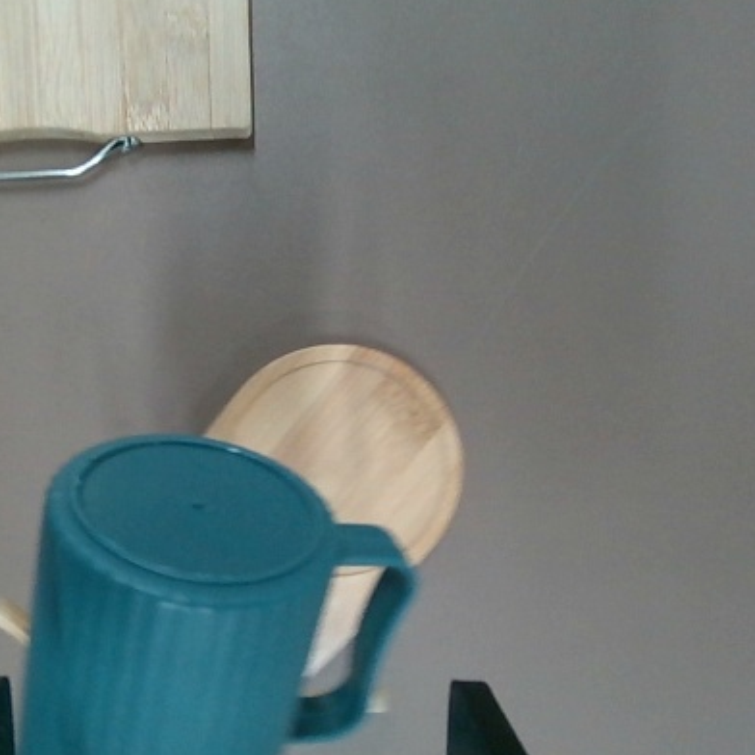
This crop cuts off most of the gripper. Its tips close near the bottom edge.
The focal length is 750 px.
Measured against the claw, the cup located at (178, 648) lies left.
